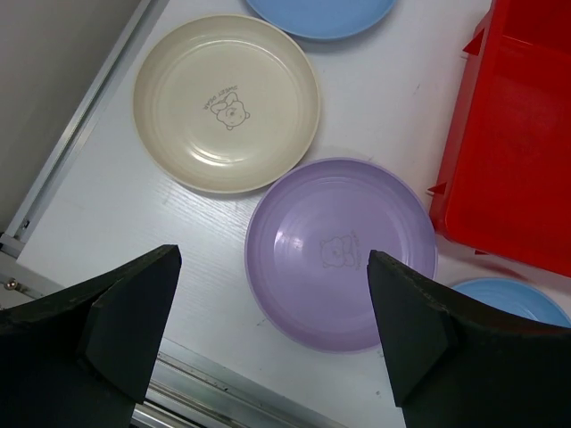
Operator: closer to camera: the spot at pixel (456, 363) or the spot at pixel (350, 85)? Answer in a sentence.
Robot: The spot at pixel (456, 363) is the nearer one.
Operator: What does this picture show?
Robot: It shows a gripper's view of colourful plates and a red container on a white surface.
Operator: Tell me how far into the scene the purple plate at (341, 251) sits, measured from the camera. Answer in a sentence.
Robot: The purple plate at (341, 251) sits about 37.9 cm away.
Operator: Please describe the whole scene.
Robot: Several round plates lie on a white surface: a cream one, a purple one and two blue ones that are only partly in view. A red container sits on the right side, and two black gripper fingers reach in from the bottom. A metal rail or frame runs along the edge of the white surface.
Operator: Is it more than 22 cm from the camera to the spot at pixel (72, 295)?
Robot: No
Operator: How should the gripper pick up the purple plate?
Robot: Grip it gently by its raised rim, with one finger on each side of the edge.
Operator: As seen in the photo, which lies farther from the camera: the spot at pixel (348, 399) or the spot at pixel (42, 397)? Answer in a sentence.
Robot: The spot at pixel (348, 399) is more distant.
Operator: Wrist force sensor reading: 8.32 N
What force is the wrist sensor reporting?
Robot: The wrist sensor is reporting 8.32 N.
